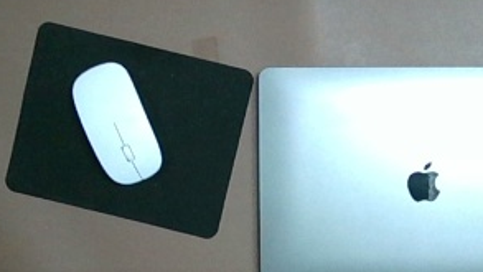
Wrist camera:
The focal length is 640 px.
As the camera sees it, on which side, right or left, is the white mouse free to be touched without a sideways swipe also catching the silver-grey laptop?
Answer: Left
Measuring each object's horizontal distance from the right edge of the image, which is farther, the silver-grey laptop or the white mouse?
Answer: The white mouse
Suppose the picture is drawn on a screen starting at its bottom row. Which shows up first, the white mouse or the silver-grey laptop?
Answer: The silver-grey laptop
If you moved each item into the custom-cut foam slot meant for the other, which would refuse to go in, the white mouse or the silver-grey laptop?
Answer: The silver-grey laptop
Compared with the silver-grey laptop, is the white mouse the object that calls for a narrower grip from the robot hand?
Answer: Yes
